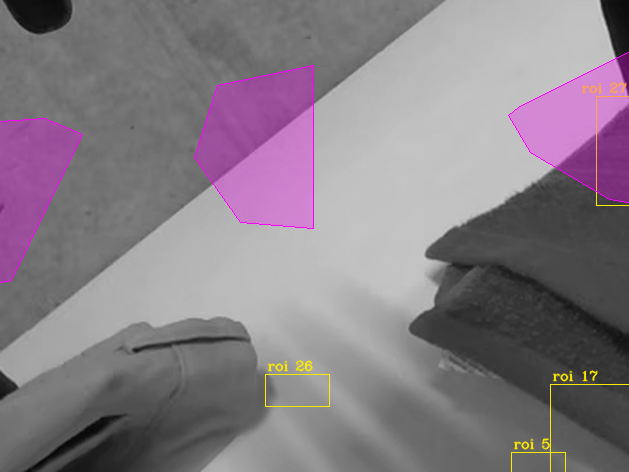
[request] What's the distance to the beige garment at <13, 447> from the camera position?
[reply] Roughly 24.3 cm.
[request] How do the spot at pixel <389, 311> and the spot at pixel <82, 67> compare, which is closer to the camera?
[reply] The spot at pixel <389, 311>.
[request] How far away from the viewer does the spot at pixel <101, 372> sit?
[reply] Roughly 26.7 cm.
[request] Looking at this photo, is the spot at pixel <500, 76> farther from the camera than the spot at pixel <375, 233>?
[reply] Yep.
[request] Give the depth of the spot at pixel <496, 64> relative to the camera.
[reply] Roughly 48.8 cm.
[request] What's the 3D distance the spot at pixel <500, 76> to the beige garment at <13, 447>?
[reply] Roughly 36.9 cm.
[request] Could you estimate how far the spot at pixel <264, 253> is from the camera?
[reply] Roughly 45.9 cm.
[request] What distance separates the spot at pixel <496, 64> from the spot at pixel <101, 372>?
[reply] Roughly 35.2 cm.
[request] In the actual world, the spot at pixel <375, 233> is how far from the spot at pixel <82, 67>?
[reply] Roughly 34.0 cm.
